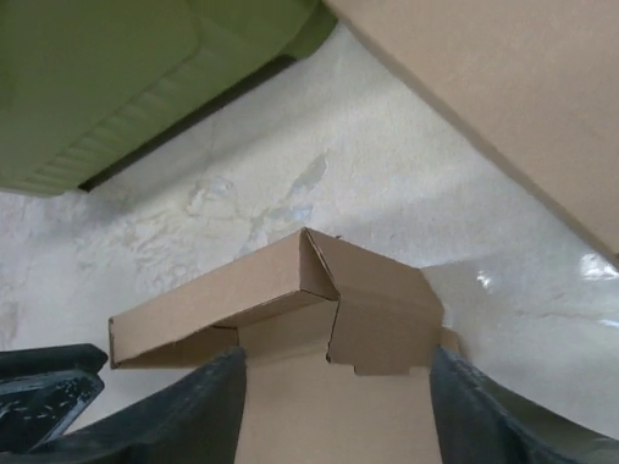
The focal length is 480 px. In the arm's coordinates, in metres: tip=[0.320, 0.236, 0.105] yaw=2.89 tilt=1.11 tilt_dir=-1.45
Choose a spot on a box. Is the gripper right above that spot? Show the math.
Box: pixel (335, 322)
Going straight down, the gripper lands at: (413, 357)
Offset right in the image ≈ -0.007 m
Offset up in the image ≈ 0.012 m
Image right, in the arm's axes = (cos(yaw), sin(yaw)) = (cos(2.89), sin(2.89)) = (-0.969, 0.249)
Image up, in the arm's axes = (-sin(yaw), cos(yaw)) = (-0.249, -0.969)
Move = offset right × image right + offset up × image up = -0.007 × (-0.969, 0.249) + 0.012 × (-0.249, -0.969) = (0.004, -0.013) m
Target = tip + move = (0.320, 0.236) + (0.004, -0.013) = (0.324, 0.223) m
Distance to move = √(0.004² + (-0.013)²) = 0.014 m
Lined up (within 0.02 m)? 0.014 < 0.02, so yes
